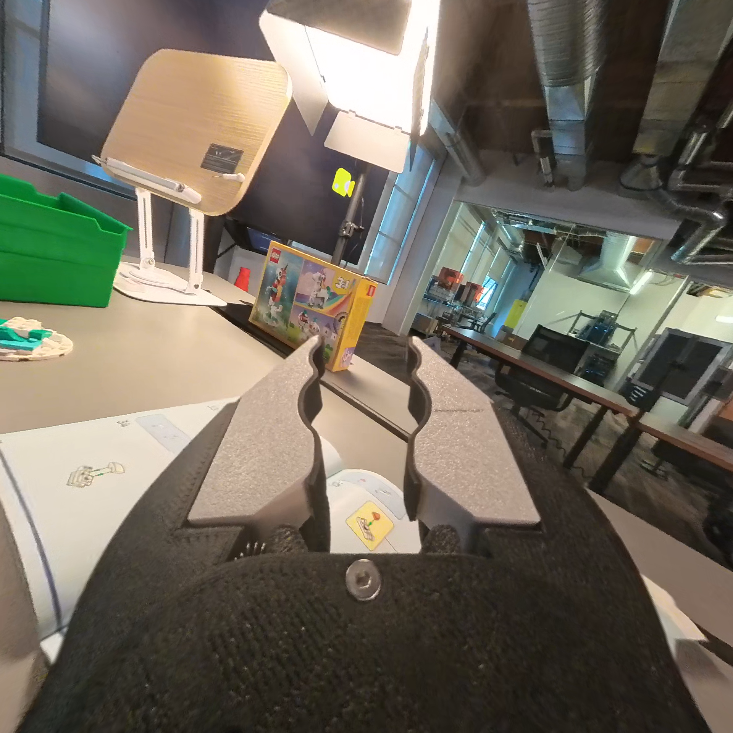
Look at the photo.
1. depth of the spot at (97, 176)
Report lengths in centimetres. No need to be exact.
Approximately 220 cm
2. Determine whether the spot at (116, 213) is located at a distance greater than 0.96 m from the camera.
Yes
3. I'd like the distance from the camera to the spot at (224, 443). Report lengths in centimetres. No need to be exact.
Approximately 8 cm
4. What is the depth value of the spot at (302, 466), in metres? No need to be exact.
Approximately 0.07 m
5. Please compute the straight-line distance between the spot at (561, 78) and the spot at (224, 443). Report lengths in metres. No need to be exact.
Approximately 3.58 m
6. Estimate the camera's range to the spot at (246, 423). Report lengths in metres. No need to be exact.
Approximately 0.09 m
